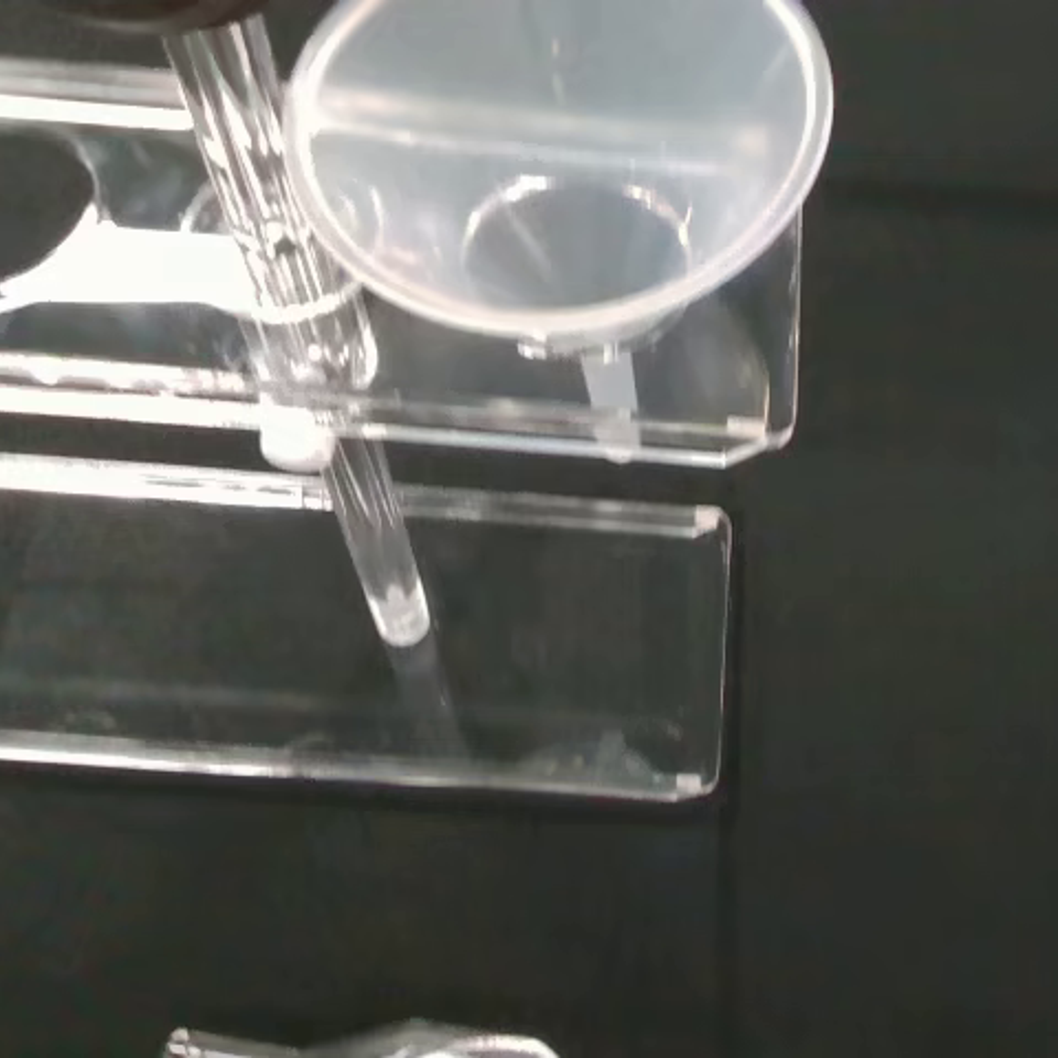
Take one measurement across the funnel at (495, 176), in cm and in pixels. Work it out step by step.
Physical size ≈ 8.3 cm
Edge pixels: (294, 176), (814, 176)
Size in pixels = 814 - 294 = 520 px
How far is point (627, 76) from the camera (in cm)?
25.2
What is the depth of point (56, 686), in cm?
40.0
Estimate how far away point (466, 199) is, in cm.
24.3
